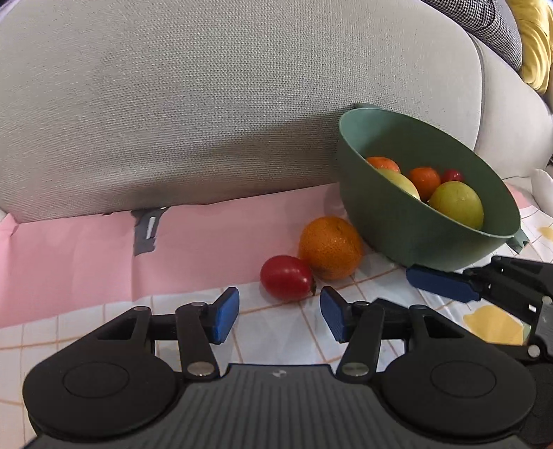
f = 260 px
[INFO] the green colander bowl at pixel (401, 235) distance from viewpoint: 17.0 cm
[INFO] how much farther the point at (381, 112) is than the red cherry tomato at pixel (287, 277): 9.5 cm
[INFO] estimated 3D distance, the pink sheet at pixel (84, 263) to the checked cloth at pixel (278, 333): 15.7 cm
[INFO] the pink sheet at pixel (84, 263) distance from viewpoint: 16.5 cm
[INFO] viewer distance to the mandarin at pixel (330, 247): 17.0 cm
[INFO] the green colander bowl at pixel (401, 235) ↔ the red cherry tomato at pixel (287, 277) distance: 8.6 cm
